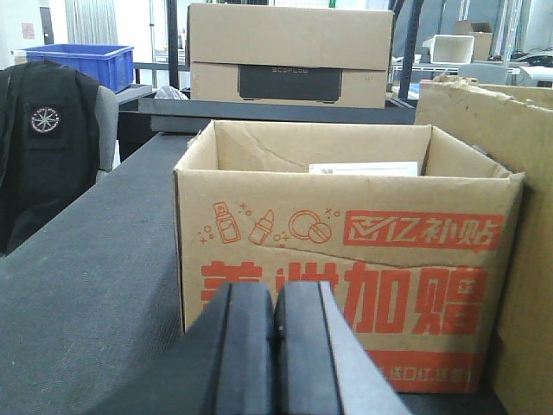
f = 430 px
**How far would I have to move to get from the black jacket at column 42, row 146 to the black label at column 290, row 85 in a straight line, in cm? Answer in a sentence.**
The black jacket at column 42, row 146 and the black label at column 290, row 85 sit about 65.8 centimetres from each other.

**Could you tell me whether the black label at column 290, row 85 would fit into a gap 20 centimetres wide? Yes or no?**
Yes.

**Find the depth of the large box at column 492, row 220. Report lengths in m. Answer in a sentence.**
In this image, the depth of the large box at column 492, row 220 is roughly 0.267 metres.

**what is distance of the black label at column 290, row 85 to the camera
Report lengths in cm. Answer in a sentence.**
The black label at column 290, row 85 lies at roughly 107.0 centimetres from the camera.

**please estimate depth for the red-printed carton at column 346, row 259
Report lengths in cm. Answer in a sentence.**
In camera coordinates, the red-printed carton at column 346, row 259 has a depth of 27.6 centimetres.

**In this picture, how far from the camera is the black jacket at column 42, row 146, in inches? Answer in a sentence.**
Seen from the camera, the black jacket at column 42, row 146 lies at a depth of 44.0 inches.

